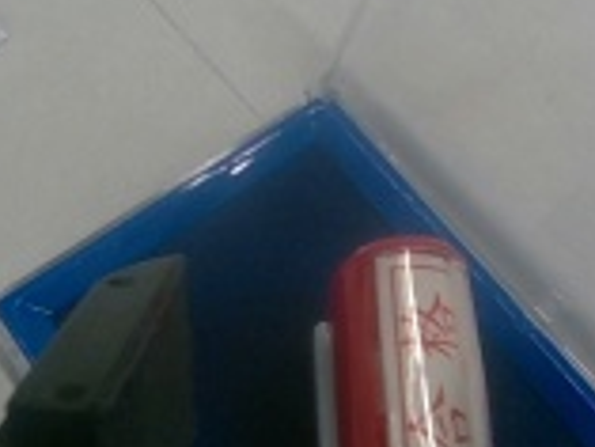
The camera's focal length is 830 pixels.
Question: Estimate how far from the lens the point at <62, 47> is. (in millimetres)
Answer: The distance between the lens and the point at <62, 47> is 208 millimetres.

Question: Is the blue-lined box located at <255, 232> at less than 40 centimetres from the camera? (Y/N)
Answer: Y.

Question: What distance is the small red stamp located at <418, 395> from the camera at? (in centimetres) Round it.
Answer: The camera is separated from the small red stamp located at <418, 395> by 13 centimetres.

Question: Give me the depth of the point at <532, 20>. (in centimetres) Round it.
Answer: From where the picture was taken, the point at <532, 20> is about 21 centimetres away.

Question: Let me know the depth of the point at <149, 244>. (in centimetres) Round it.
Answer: The point at <149, 244> sits 17 centimetres from the camera.

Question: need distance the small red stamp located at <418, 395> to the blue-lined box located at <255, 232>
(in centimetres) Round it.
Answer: The 3D distance between the small red stamp located at <418, 395> and the blue-lined box located at <255, 232> comes to 6 centimetres.

